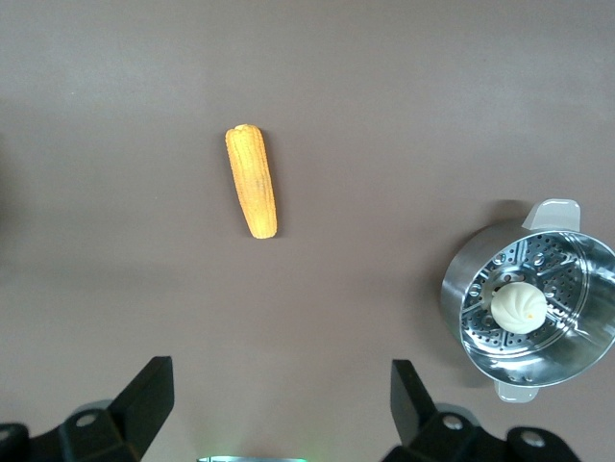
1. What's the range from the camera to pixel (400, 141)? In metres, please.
0.522 metres.
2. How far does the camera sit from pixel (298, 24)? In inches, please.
18.9 inches.
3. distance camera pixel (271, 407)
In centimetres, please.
63.5 centimetres.
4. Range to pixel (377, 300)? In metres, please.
0.586 metres.
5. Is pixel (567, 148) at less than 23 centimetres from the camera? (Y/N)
N.
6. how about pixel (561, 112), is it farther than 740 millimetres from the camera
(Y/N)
N.
